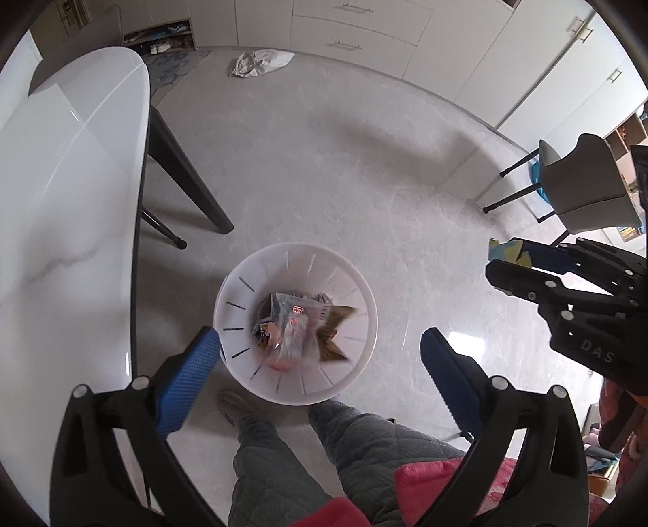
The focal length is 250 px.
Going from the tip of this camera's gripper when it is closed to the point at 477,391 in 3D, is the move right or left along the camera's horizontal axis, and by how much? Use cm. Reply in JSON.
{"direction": "right", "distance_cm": 5.5}

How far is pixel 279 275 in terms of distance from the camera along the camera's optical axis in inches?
19.79

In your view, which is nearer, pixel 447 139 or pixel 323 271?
pixel 323 271

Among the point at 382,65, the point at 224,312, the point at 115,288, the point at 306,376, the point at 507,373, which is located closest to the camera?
the point at 115,288

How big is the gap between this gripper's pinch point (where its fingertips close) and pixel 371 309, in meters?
0.279

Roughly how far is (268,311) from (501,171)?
1.655 meters

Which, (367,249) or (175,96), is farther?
(175,96)

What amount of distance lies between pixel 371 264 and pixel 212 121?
106.4cm

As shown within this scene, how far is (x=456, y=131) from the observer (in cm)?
126.2

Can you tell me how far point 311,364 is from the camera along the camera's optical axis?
0.485m

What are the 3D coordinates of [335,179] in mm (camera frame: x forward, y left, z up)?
(1041, -65, 365)

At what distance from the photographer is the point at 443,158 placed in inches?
46.17

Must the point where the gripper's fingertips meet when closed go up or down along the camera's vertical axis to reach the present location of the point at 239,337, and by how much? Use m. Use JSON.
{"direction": "down", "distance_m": 0.097}

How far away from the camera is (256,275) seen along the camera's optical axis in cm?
43.5

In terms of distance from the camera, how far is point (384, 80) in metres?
1.291

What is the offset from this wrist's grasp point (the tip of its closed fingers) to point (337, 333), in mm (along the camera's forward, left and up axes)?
(395, -37, -115)

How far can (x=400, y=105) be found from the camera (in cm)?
123.9

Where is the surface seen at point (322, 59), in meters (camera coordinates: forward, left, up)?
(1.280, -0.016, 1.388)

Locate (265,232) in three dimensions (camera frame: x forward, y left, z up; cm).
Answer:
(94.8, 21.3, 11.9)

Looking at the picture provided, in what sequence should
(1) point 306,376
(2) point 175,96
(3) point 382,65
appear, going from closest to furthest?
(1) point 306,376, (2) point 175,96, (3) point 382,65

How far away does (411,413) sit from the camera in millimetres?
842

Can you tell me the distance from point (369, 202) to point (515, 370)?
3.872 feet

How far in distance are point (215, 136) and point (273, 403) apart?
1.206 meters

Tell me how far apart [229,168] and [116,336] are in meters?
1.018

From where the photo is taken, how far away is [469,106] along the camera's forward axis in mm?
1257

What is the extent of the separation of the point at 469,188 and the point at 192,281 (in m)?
1.421

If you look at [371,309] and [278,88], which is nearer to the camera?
[371,309]
